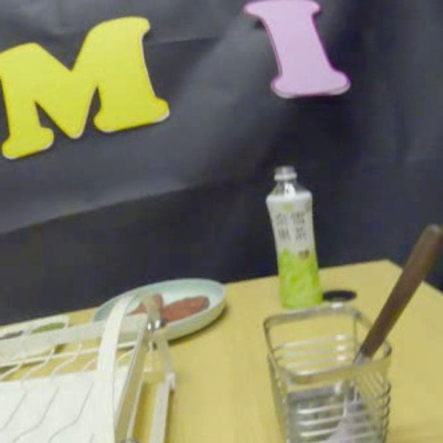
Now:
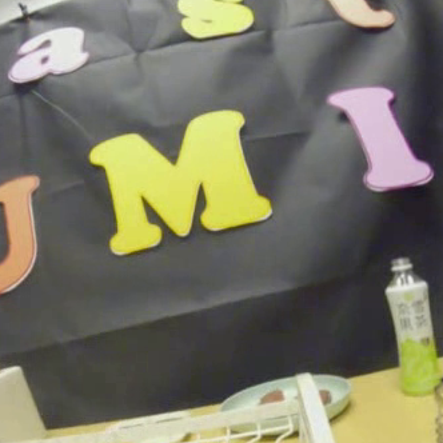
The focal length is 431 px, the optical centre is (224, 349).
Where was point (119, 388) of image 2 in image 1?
[10, 294]
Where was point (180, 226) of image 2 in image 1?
[73, 128]
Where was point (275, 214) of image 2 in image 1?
[172, 115]
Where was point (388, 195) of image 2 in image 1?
[297, 102]
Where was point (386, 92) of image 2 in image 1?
[312, 5]
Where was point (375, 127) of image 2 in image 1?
[293, 36]
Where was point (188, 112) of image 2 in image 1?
[92, 20]
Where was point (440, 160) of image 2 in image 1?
[362, 73]
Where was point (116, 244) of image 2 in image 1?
[8, 149]
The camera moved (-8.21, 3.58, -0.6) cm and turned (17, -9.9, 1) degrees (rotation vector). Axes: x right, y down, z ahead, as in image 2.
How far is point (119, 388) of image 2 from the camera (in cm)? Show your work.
Same point in image 1: (10, 294)
Lens distortion: too large to triangulate
Depth ≈ 92.9 cm
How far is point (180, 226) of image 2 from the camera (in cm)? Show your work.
Same point in image 1: (73, 128)
Lens distortion: too large to triangulate
Depth ≈ 88.5 cm
